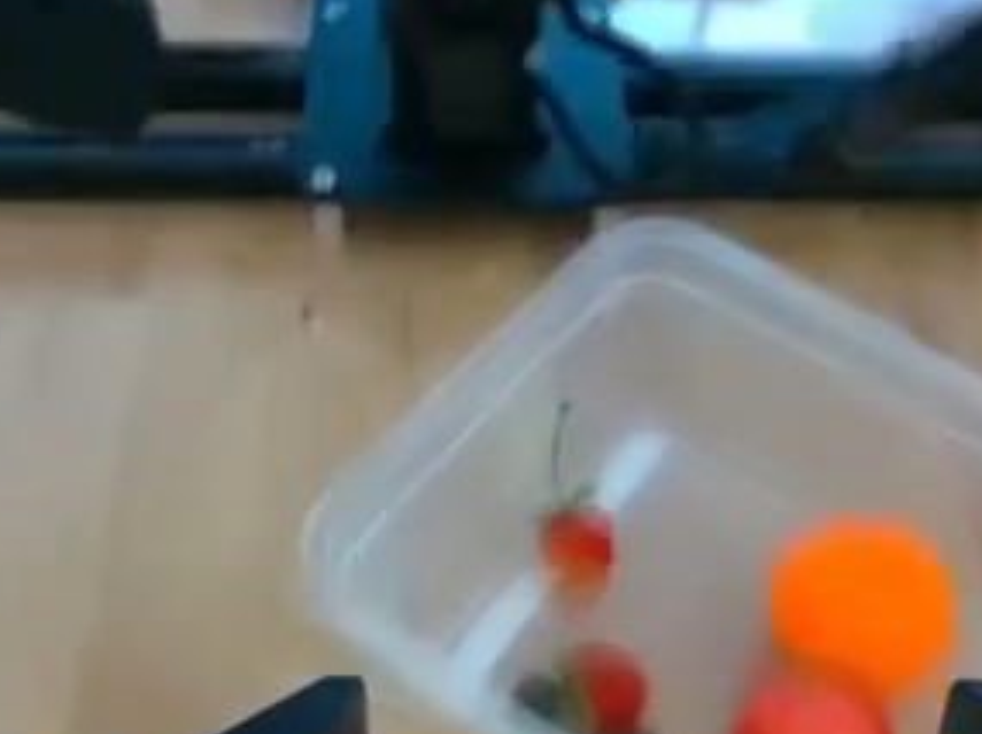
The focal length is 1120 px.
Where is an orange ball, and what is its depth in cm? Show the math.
Pixel: (863, 597)
Edges: (773, 608), (956, 608)
Span in pixels = 956 - 773 = 183 px
Real span: about 5.0 cm
Depth = focal length * real span / span in pixels = 1120 * 5.0 / 183 = 30.6 cm
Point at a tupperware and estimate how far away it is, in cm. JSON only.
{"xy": [966, 422], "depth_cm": 30.8}
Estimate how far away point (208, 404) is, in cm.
38.8
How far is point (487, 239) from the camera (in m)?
0.426
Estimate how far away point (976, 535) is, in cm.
35.3
